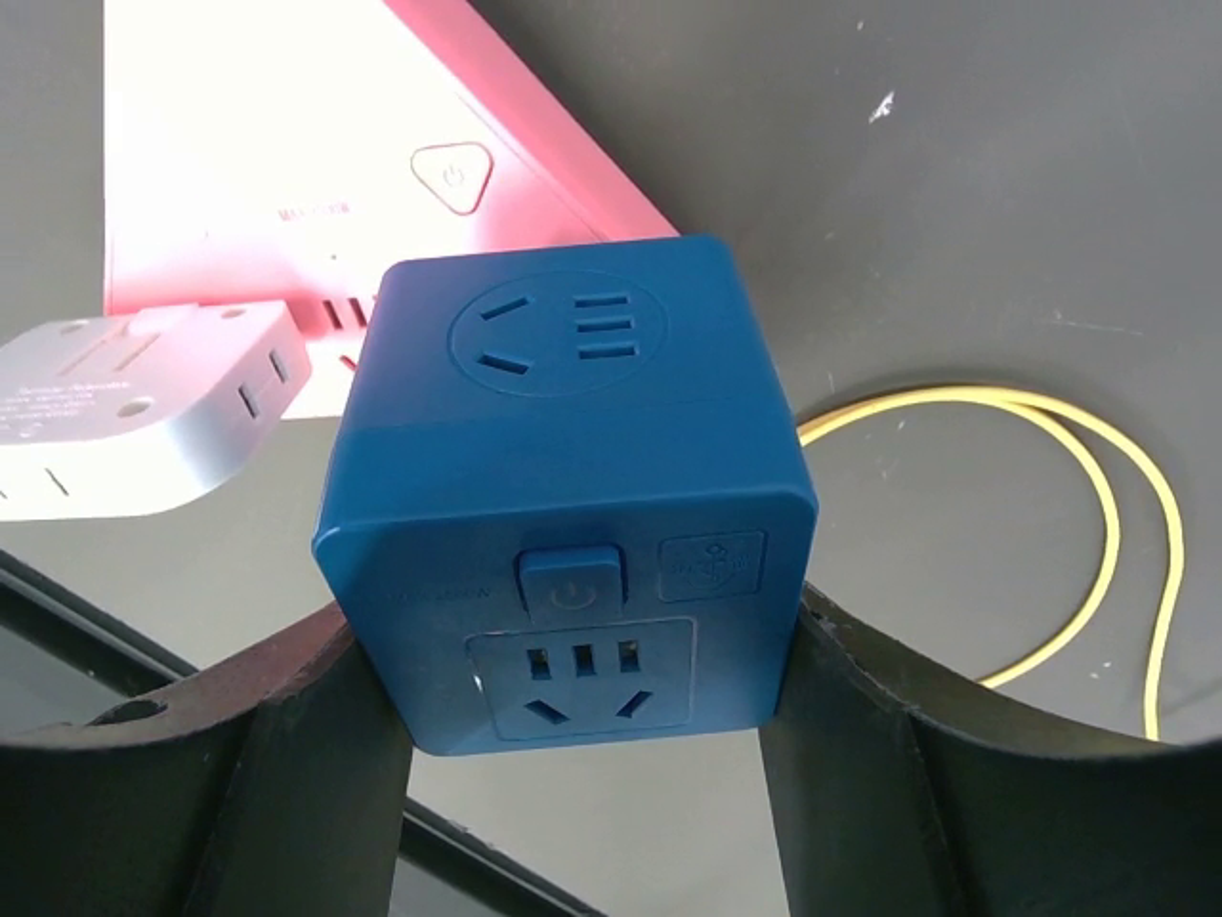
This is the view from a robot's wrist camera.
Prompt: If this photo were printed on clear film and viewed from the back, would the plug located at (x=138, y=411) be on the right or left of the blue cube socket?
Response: right

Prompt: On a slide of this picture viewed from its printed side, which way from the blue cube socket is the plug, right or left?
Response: left

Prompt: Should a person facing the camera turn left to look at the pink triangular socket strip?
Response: no

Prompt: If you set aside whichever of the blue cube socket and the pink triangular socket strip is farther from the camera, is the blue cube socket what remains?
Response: yes

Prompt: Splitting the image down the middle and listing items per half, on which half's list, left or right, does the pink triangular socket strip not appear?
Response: right

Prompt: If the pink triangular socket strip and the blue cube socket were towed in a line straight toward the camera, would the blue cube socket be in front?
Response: yes

